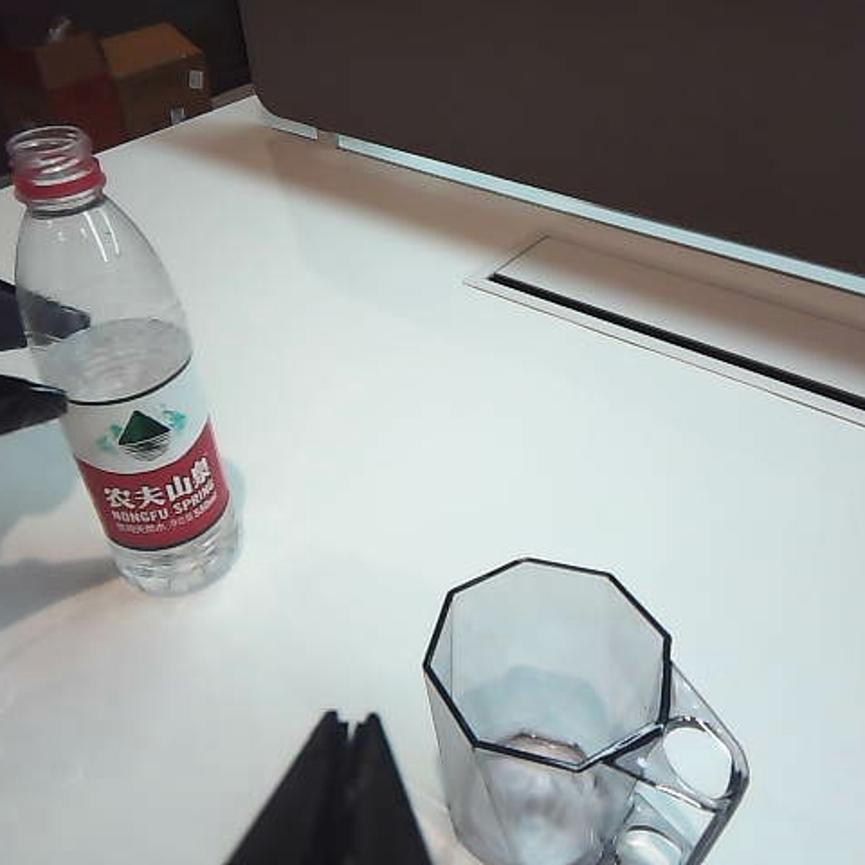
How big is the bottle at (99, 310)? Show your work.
Actual size: about 22.5 cm
Opposite edges: (36, 131), (197, 588)
Apparent size = sqrt((197 - 36)^2 + (588 - 131)^2) = 485 px
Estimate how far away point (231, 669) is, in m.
0.387
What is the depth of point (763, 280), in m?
0.645
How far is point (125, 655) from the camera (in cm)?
39.5
